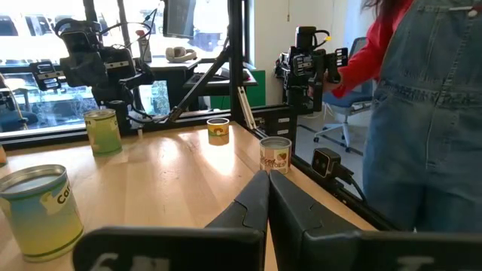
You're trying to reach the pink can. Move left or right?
right

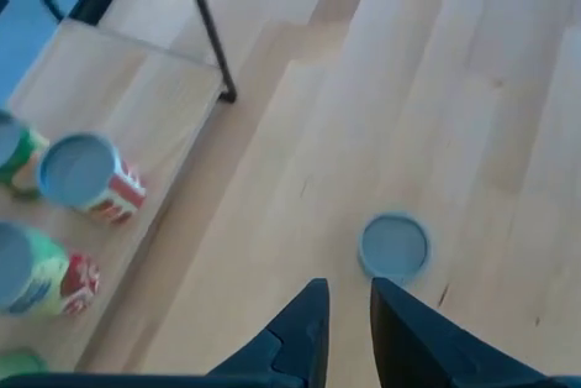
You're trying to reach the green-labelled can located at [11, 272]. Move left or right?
left

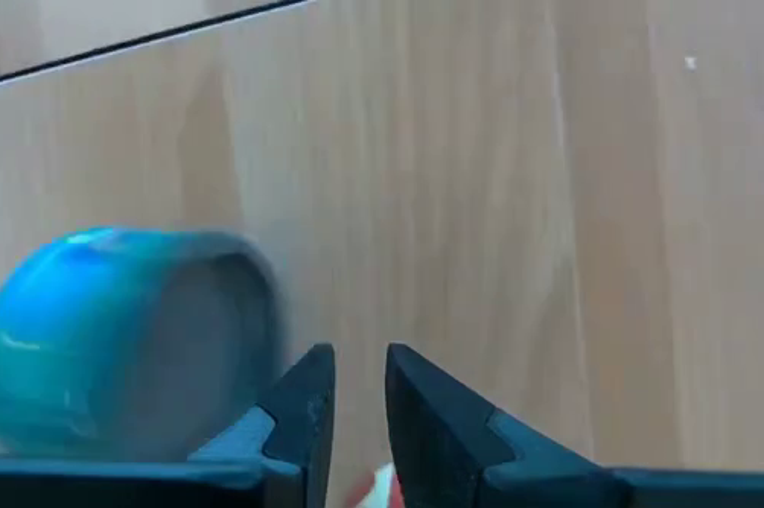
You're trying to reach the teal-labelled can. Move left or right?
left

